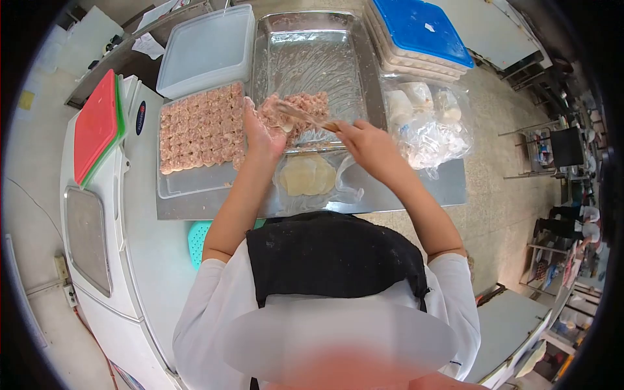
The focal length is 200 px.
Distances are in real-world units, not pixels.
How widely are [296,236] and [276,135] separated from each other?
20.1 centimetres

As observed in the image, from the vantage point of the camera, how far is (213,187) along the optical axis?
0.504m

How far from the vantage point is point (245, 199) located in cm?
32.5

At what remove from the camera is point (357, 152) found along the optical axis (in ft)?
1.007

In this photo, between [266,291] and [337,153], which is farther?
[337,153]

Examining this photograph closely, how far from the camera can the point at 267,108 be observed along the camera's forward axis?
348 mm

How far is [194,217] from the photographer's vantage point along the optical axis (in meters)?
0.511

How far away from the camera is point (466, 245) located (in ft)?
4.315

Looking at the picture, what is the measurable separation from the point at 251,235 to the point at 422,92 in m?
0.539

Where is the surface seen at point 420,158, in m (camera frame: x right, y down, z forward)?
(0.296, -0.104, 0.471)

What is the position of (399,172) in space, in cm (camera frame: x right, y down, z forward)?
(13.6, -3.9, 28.1)

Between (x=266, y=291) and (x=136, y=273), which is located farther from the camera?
(x=136, y=273)

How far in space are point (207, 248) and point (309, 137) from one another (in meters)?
0.361

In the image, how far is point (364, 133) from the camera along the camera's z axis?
0.947 ft

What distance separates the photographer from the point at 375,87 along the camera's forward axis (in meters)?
0.444

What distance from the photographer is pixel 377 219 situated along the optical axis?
131.4 cm

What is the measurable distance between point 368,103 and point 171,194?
62.7cm

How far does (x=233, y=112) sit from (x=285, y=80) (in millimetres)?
174

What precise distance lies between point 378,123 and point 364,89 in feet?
0.407

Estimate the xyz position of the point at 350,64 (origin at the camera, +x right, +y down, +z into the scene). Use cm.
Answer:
(12.1, -40.3, 50.2)
